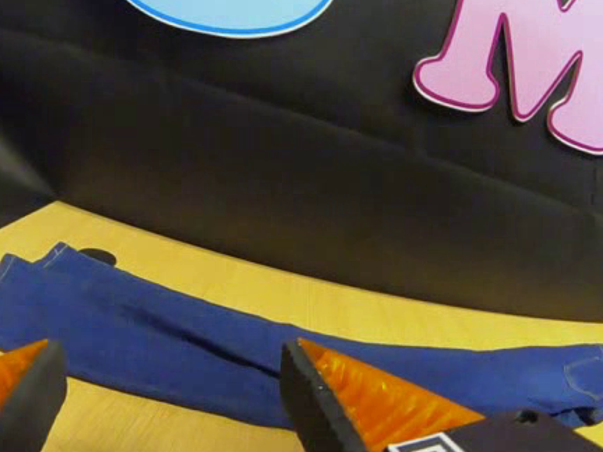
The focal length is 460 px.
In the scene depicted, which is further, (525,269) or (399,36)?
(525,269)

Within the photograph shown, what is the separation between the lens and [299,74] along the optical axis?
1.648ft

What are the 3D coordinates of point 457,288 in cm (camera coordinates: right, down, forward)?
(26.4, 12.4, 71.6)

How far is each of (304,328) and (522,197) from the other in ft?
1.226

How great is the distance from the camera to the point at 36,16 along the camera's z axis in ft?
1.459

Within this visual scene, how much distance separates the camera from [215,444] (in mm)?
352

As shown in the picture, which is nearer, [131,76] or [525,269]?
[131,76]

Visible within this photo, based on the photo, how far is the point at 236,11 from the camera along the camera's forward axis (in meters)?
0.456

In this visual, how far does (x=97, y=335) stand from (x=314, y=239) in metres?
0.347

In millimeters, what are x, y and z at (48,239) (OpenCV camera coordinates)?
(-350, 33, 556)

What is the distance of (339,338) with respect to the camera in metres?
0.579

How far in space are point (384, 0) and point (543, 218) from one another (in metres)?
0.436

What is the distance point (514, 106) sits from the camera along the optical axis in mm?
528

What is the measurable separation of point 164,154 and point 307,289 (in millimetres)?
314

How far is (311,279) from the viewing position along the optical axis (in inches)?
27.99

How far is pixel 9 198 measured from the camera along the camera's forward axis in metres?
0.598

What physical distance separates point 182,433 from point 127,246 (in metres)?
0.359

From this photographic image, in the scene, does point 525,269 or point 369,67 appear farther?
point 525,269

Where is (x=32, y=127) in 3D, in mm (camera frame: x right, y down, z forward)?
(-387, -154, 547)

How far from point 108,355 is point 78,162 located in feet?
1.144

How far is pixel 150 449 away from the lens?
318 mm
